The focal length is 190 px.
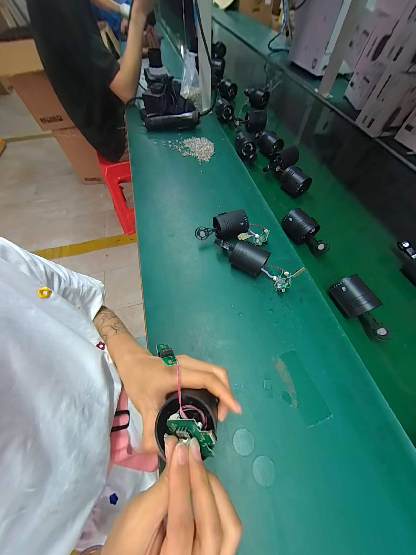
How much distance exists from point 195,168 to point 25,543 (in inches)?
28.76

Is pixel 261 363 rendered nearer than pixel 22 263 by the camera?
No

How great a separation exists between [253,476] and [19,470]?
25.7 cm

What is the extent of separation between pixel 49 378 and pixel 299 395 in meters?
0.338

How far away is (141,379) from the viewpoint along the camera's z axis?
210mm

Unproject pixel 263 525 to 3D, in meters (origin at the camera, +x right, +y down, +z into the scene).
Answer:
(0.068, 0.303, 0.230)

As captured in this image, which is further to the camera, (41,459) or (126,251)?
(126,251)

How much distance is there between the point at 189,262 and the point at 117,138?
40.24 inches

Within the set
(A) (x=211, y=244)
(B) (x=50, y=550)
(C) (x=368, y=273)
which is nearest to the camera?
(B) (x=50, y=550)

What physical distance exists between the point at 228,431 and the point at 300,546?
135mm

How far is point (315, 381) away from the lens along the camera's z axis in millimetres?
304

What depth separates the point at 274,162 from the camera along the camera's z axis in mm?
584

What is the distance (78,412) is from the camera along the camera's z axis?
9.01 inches

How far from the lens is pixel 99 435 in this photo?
242 mm

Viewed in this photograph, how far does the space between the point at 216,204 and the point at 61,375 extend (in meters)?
0.467

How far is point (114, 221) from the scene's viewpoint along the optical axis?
1545 millimetres

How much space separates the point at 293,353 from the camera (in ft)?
1.063

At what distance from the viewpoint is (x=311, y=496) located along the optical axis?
0.240 m

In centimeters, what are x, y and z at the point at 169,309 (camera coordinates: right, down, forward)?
(-7.1, 5.9, 35.2)

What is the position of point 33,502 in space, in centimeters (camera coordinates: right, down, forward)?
(-15.2, 19.6, 16.4)

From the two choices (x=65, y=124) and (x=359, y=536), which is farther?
(x=65, y=124)

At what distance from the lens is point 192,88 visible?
31.89 inches

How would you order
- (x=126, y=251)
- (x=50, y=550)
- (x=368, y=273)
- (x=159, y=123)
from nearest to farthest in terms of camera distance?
1. (x=50, y=550)
2. (x=368, y=273)
3. (x=159, y=123)
4. (x=126, y=251)
